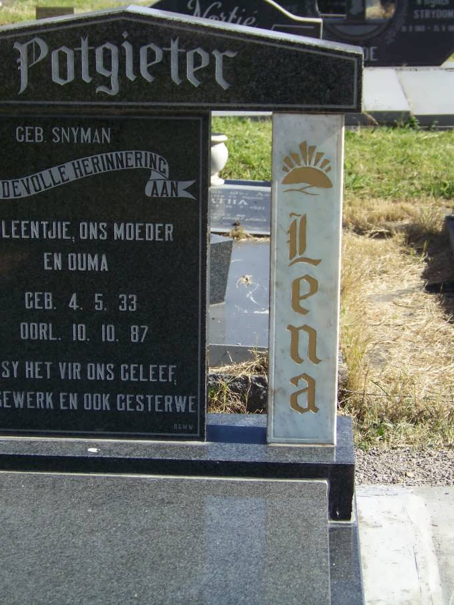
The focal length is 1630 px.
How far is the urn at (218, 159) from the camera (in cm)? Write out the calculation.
Opposite edges: (219, 134), (219, 185)
Real span ~ 19.6 cm
Span in the image = 185 - 134 = 51 px
Distance from the camera = focal length * real span / span in the image = 1630 * 19.6 / 51 = 626.4 cm
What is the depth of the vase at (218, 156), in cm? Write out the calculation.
Opposite edges: (219, 134), (219, 185)
Real span ~ 19.7 cm
Span in the image = 185 - 134 = 51 px
Distance from the camera = focal length * real span / span in the image = 1630 * 19.7 / 51 = 629.6 cm
